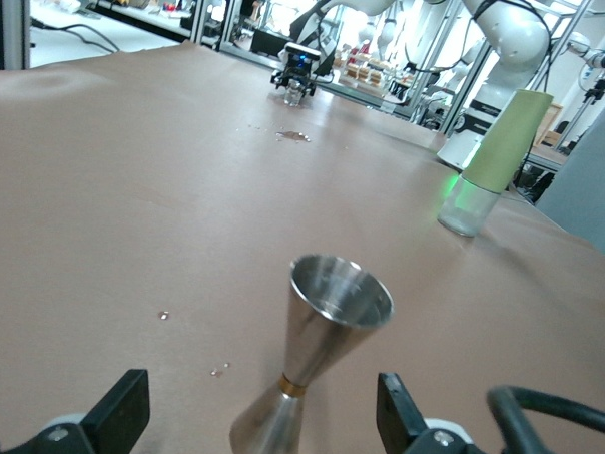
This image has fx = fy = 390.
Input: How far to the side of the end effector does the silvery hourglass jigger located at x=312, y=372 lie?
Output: right 0.9 inches
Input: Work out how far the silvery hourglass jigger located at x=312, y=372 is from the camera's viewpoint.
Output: 7.2 inches
